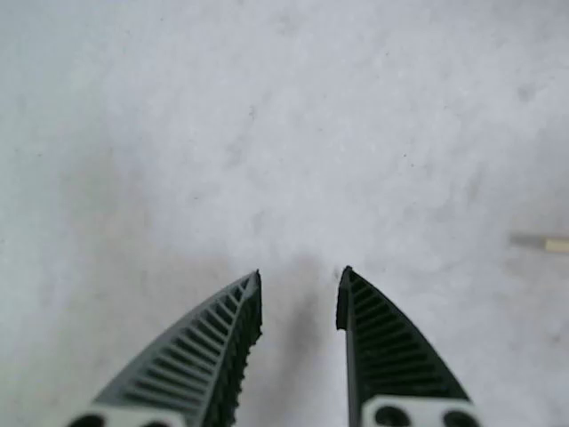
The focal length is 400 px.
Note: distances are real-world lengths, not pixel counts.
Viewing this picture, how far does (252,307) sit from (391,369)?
0.143ft

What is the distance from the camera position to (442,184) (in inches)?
5.42

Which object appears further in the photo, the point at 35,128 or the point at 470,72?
the point at 35,128

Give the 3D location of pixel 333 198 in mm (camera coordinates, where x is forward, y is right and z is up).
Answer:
(143, 18, 5)

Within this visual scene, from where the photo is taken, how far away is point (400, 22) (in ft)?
0.51

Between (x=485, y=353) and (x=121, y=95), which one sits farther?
(x=121, y=95)

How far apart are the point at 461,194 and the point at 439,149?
0.02m

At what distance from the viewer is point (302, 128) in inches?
5.99

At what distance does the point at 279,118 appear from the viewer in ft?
0.51

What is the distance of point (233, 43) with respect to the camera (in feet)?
0.55

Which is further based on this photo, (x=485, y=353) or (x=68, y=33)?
(x=68, y=33)

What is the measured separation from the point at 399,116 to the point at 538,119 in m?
0.05

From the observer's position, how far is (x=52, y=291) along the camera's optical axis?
6.07 inches

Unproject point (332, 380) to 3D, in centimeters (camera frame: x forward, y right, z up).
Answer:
(12.9, 1.5, -5.3)

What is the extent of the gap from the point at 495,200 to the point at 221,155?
9.8 centimetres

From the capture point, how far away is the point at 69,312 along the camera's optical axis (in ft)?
0.49

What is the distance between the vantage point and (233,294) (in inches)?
4.55

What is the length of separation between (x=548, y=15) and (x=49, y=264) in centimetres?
20.9

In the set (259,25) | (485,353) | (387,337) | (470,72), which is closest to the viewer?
(387,337)

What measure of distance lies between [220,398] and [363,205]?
8.1 cm

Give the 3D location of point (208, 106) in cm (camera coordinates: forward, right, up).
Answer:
(16.2, -3.1, 4.3)

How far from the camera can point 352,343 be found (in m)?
0.10

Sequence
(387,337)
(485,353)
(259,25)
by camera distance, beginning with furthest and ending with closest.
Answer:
(259,25) → (485,353) → (387,337)
